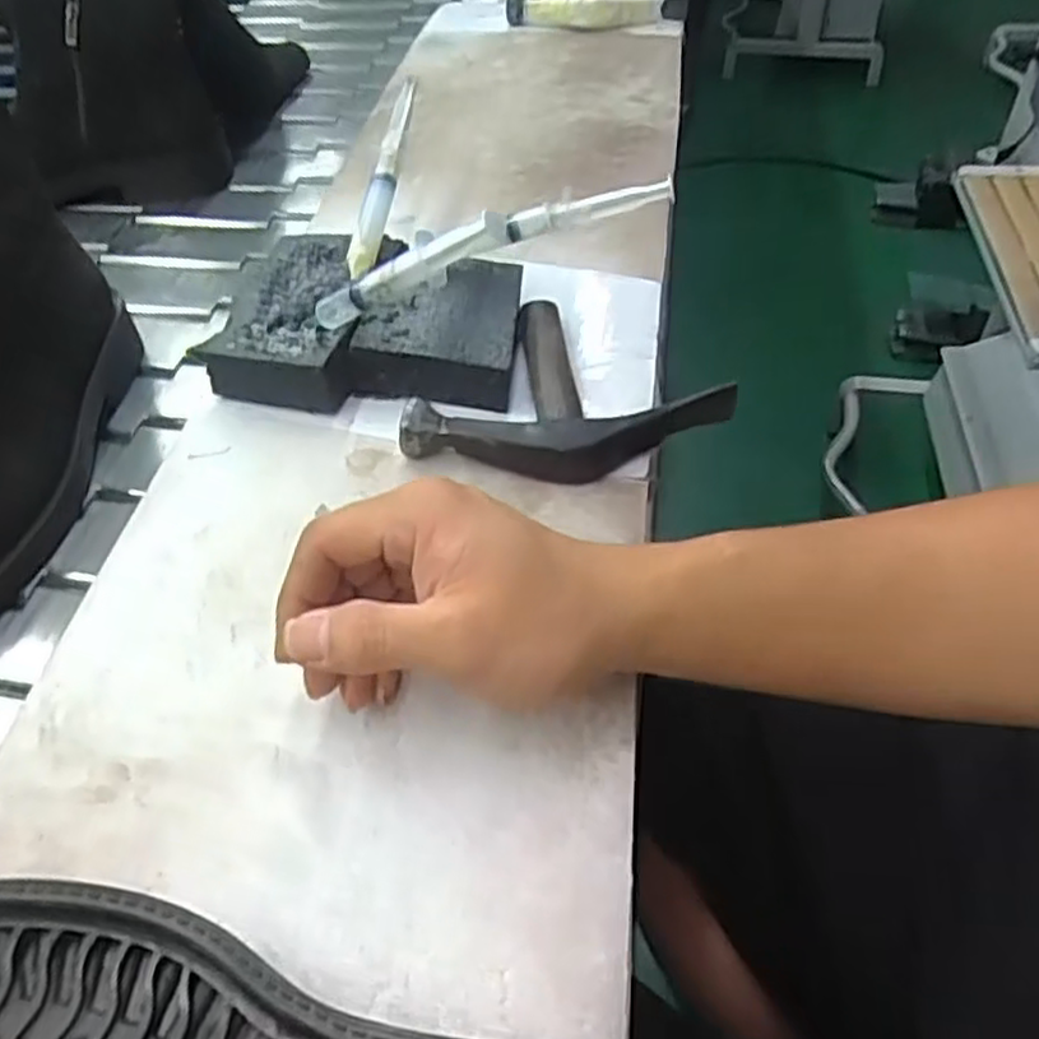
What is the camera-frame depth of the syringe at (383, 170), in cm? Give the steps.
Opposite edges: (412, 78), (355, 280)
True size across the view ≈ 12.8 cm
Apparent size = sqrt((412 - 355)^2 + (280 - 78)^2) = 210 px
Focal length ≈ 880 px
Depth = focal length * true size / apparent size = 880 * 12.8 / 210 = 53.6 cm
